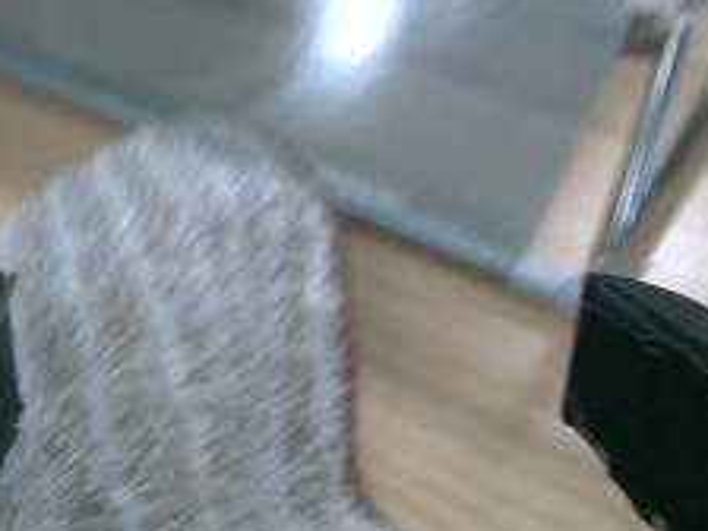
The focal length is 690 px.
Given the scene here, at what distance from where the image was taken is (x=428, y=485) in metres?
0.174

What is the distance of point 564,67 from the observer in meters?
0.345

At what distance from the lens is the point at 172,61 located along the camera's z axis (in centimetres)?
30.0

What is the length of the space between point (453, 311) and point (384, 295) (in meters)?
0.021

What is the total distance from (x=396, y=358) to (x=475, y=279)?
4.5 centimetres

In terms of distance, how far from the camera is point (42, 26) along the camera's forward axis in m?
0.306

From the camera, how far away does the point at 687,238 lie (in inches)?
10.39

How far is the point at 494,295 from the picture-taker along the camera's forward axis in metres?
0.226

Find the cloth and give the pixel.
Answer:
(181, 368)

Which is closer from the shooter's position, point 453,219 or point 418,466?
point 418,466

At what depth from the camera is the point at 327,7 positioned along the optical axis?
0.358 m

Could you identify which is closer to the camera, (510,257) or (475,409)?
(475,409)

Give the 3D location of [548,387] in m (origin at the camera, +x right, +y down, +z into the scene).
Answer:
(0.053, 0.034, 0.204)

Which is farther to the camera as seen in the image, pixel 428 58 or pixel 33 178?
pixel 428 58

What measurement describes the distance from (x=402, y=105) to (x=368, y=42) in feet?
0.186

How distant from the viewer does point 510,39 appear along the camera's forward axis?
0.360m

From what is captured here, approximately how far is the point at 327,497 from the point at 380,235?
101 mm

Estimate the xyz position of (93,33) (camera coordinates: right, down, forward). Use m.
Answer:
(-0.122, -0.110, 0.309)
